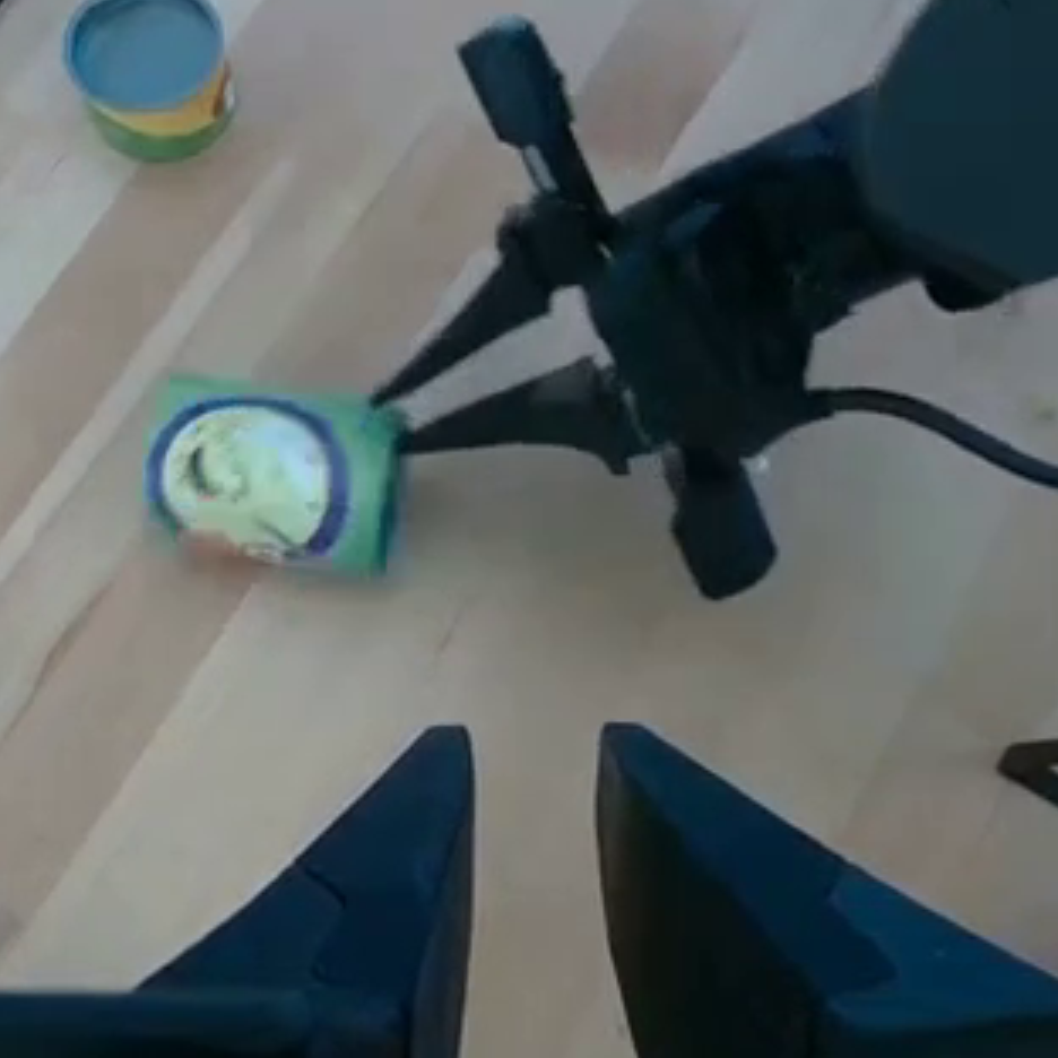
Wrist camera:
**Before the grasp: does the teal-sided can at (272, 462) fit within a 3 centimetres grip aperture? Write 1 for yes and 0 for no.**
0

**What depth would a depth sensor at the camera report for the teal-sided can at (272, 462)? Measure in centimeters. A rough figure will do.**
39

**How long is it, the teal-sided can at (272, 462)? Measure in centimeters. A rough figure will do.**
9

